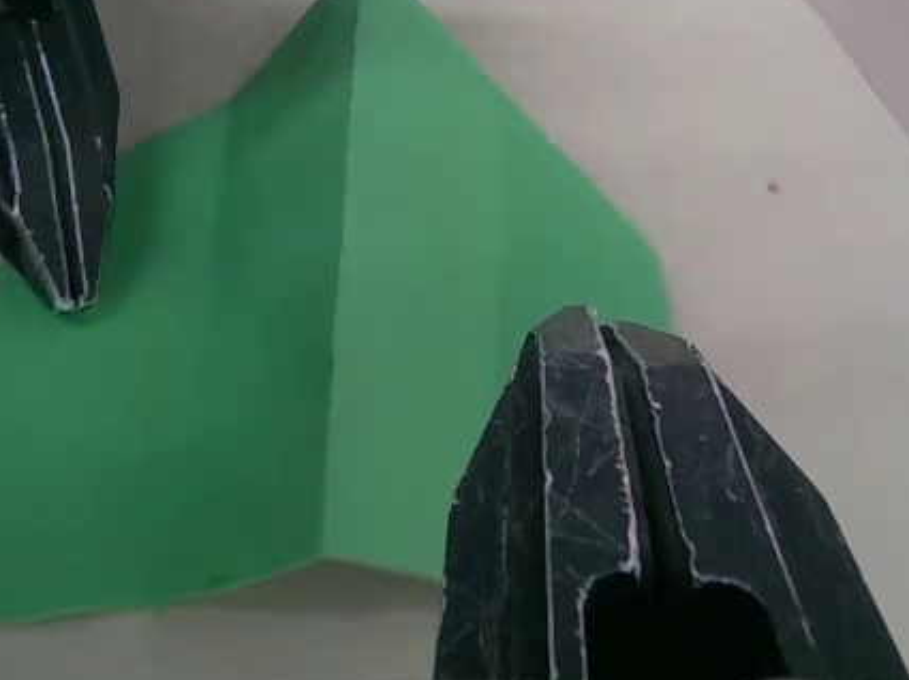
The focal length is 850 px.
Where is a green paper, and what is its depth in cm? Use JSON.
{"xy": [339, 255], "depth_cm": 15.0}
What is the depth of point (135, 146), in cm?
17.5
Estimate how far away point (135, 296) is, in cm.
15.4
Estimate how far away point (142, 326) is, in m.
0.151
